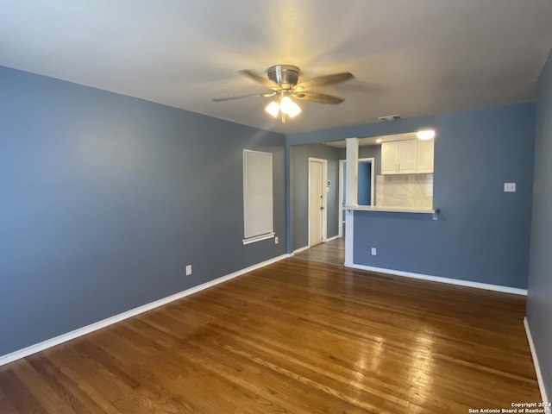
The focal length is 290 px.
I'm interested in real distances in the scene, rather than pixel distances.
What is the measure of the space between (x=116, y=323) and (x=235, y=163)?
260 cm

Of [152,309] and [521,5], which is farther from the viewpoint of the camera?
[152,309]

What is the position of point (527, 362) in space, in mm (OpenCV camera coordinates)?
(1952, 1209, 2258)

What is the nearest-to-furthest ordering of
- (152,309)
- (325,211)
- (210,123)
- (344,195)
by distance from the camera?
1. (152,309)
2. (210,123)
3. (325,211)
4. (344,195)

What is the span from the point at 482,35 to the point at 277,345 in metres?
2.78

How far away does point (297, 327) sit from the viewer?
290 centimetres

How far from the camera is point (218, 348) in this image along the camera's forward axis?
8.36 ft

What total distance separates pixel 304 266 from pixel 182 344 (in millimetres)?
2811

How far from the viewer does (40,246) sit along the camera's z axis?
8.30 feet

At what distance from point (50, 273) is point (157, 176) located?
1407 mm

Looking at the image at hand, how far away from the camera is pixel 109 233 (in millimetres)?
3008

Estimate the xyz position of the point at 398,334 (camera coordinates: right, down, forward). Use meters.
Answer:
(1.16, 1.20, 2.74)

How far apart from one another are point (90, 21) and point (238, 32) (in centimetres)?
87

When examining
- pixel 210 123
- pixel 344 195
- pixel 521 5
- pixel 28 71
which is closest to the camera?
pixel 521 5

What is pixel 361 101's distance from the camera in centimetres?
333

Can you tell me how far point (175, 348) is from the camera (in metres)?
2.56

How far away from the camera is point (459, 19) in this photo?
1698 millimetres

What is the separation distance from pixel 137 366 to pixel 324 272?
3.06m

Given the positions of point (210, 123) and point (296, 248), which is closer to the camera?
point (210, 123)

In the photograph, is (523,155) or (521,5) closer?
(521,5)

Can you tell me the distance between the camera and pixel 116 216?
3049mm

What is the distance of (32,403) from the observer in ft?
6.40

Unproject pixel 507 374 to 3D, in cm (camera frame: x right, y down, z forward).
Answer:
(170, 123, 213)
